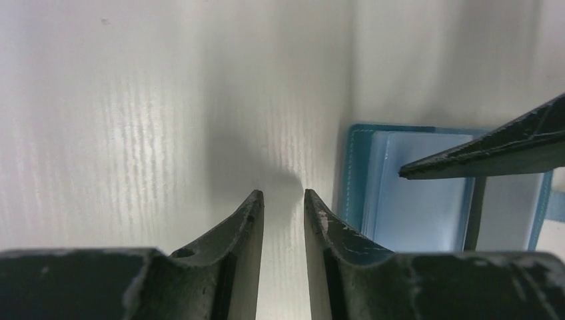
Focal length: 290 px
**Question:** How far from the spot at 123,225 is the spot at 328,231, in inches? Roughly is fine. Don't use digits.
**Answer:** four inches

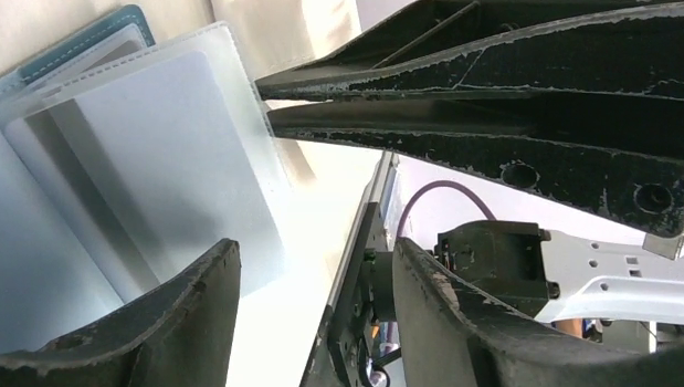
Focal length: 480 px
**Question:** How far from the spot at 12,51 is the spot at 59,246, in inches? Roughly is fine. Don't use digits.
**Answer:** two inches

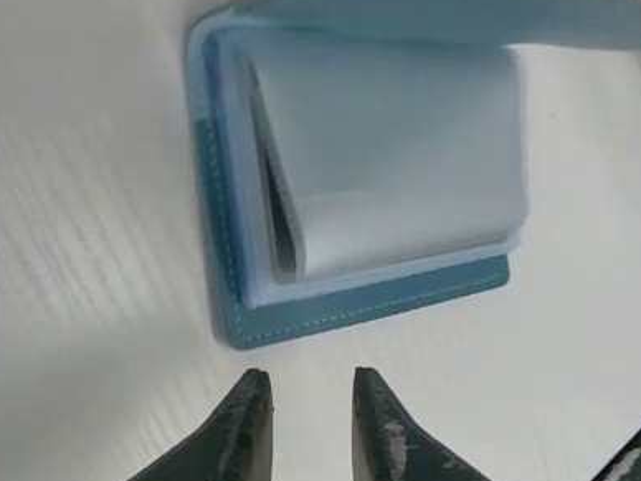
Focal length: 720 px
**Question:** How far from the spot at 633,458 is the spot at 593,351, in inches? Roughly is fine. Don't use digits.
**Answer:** two inches

